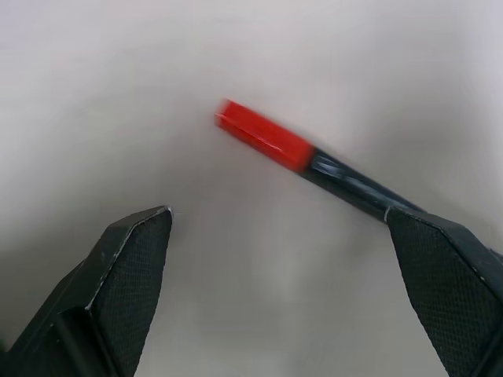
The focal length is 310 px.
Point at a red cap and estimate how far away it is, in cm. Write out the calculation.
Location: (280, 144)
Endpoints: (221, 110), (308, 161)
Apparent size = sqrt((308 - 221)^2 + (161 - 110)^2) = 101 px
Real size: about 4.0 cm
Distance = focal length * real size / apparent size = 310 * 4.0 / 101 = 12.3 cm
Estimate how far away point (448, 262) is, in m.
0.069
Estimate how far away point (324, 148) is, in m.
0.139
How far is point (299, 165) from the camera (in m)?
0.122
